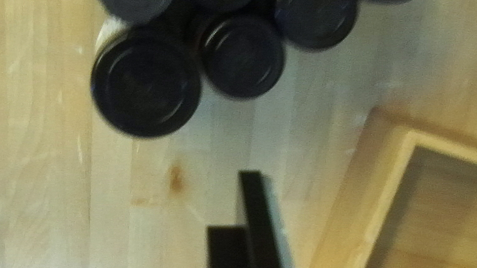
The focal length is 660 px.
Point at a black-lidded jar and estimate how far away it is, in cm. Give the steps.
Location: (146, 84)
Edges: (94, 65), (199, 100)
Span in the image = sqrt((199 - 94)^2 + (100 - 65)^2) = 111 px
Physical span: about 5.5 cm
Distance from the camera = focal length * physical span / span in the image = 660 * 5.5 / 111 = 32.7 cm
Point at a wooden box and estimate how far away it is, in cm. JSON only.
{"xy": [476, 243], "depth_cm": 51.1}
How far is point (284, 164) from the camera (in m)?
0.483
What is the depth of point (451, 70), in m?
0.473
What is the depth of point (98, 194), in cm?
47.4
